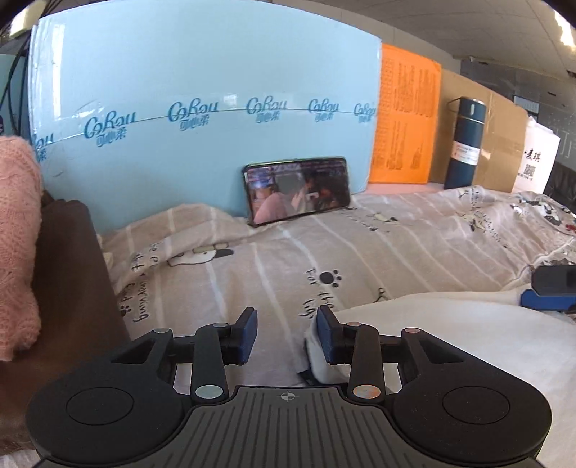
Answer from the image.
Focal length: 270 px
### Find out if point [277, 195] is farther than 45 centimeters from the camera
No.

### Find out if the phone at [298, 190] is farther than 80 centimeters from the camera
No.

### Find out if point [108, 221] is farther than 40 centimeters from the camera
No.

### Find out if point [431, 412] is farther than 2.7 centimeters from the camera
Yes.

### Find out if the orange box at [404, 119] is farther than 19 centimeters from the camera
Yes.

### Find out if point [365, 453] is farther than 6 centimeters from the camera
No.

